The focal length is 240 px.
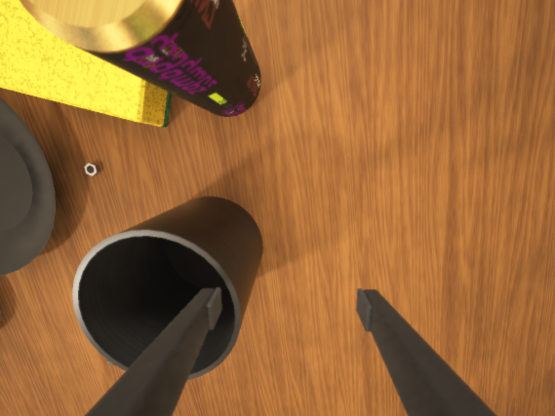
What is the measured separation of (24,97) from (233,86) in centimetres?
19.8

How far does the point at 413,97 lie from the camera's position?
0.18 metres

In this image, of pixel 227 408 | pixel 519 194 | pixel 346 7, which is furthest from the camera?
pixel 227 408

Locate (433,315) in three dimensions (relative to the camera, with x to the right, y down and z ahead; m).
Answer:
(0.143, 0.098, 0.220)

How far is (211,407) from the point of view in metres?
0.26

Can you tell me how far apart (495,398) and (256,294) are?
25.7 cm

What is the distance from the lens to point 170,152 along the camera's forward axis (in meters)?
0.20

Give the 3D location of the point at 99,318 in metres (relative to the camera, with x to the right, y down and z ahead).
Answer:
(-0.104, 0.064, 0.142)

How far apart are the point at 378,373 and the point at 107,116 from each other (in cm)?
34.0

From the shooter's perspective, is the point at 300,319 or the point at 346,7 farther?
the point at 300,319

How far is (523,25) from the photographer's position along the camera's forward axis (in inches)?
6.59

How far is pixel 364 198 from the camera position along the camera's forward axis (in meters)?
0.20

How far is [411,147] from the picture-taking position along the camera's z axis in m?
0.19

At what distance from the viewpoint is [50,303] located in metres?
0.24

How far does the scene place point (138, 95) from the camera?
15.8 cm

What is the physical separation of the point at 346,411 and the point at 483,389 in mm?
134

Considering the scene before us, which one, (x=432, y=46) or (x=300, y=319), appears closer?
(x=432, y=46)
